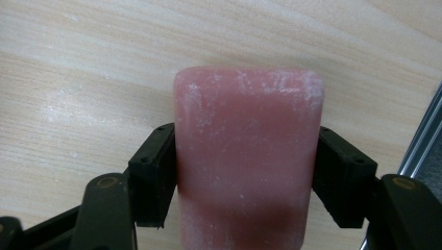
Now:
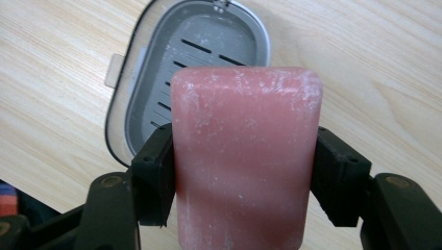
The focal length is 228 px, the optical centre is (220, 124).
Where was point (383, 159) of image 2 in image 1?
[215, 53]
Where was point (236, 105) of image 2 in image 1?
moved
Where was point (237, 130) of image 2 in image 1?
moved
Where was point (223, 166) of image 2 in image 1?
moved
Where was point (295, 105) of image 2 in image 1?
moved
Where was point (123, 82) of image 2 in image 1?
out of view
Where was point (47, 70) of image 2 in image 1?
out of view
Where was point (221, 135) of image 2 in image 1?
moved
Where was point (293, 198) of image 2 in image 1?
on the gripper
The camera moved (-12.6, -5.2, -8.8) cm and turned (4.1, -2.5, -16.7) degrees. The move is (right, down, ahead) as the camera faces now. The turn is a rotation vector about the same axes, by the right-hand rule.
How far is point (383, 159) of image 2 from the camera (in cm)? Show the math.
In image 1: (215, 53)
Lens distortion: small
Without the rotation = (215, 53) rotated by (-4.1, 2.5, 16.7) degrees = (243, 73)
Shift in x = 243 - 383 = -140 px
Pixels from centre = 243 - 220 = 23 px
Depth = (focal length * move right - pixels from centre * move ahead) / shift = (228 * (-12.6) - 23 * (-8.8)) / (-140) = (-2872.8 - (-202.4)) / (-140) = -2670.4 / (-140) = 19.1 cm
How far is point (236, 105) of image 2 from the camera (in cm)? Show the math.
In image 1: it moved, so can't triangulate
Depth by eye: about 7.3 cm
